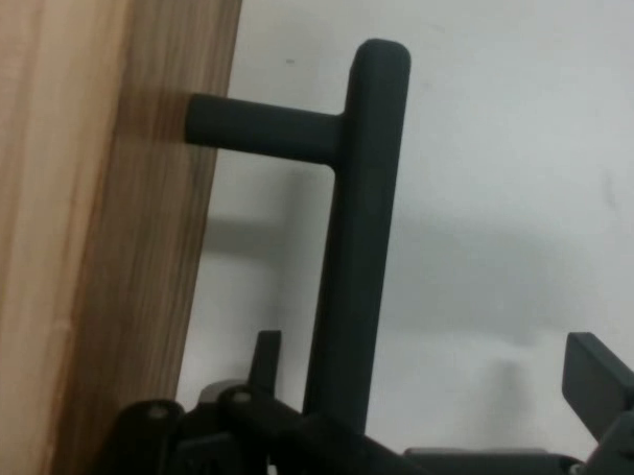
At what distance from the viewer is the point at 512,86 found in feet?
0.78

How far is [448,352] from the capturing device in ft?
0.74

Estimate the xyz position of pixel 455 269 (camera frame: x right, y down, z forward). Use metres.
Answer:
(0.050, 0.012, 0.229)

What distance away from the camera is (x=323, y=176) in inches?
9.18

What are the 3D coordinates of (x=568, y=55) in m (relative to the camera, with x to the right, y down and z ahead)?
(0.095, -0.069, 0.239)

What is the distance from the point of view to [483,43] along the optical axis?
23.9cm

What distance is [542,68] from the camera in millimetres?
238

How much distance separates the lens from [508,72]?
0.780 ft

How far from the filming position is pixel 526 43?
0.785 ft

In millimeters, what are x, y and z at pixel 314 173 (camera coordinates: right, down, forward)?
(-1, -24, 233)

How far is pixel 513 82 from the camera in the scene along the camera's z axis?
0.779 ft

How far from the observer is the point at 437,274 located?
0.23 metres
